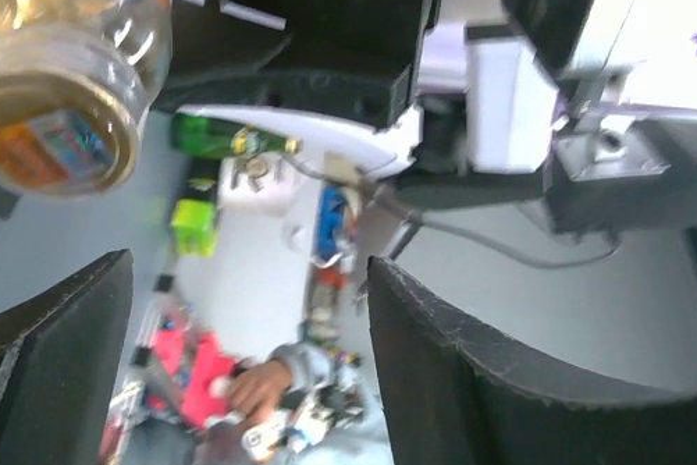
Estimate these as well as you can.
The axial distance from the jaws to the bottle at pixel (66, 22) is 0.8 in.
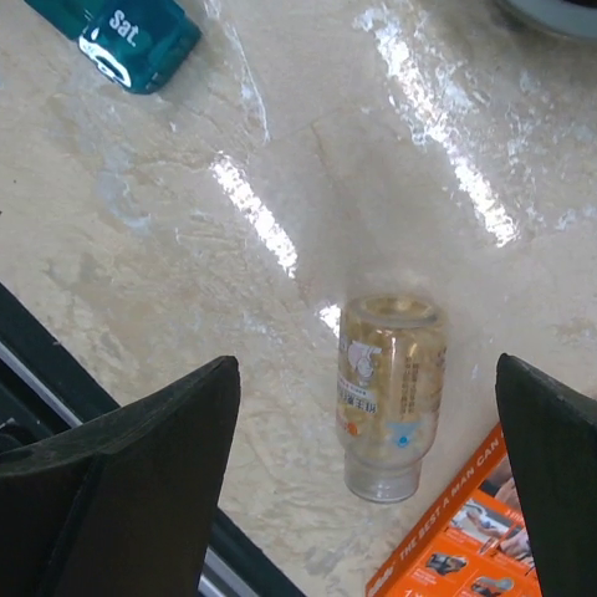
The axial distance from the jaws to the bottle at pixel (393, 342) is 1.6 in.
